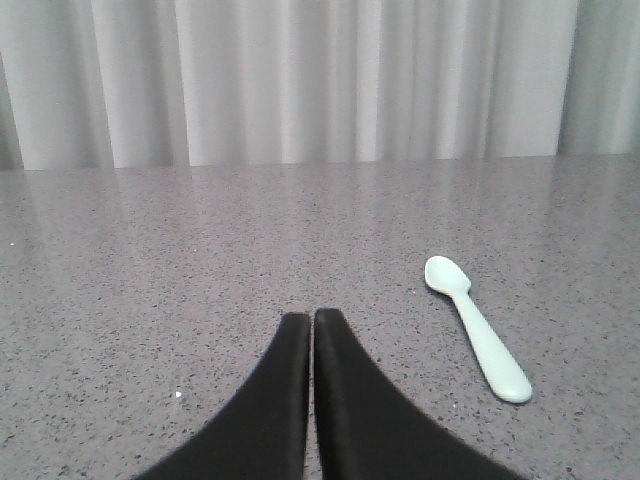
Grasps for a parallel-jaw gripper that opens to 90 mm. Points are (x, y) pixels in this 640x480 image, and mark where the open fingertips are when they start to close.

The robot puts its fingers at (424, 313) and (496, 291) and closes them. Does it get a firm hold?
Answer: Yes

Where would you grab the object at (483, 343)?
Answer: [[441, 321], [493, 319]]

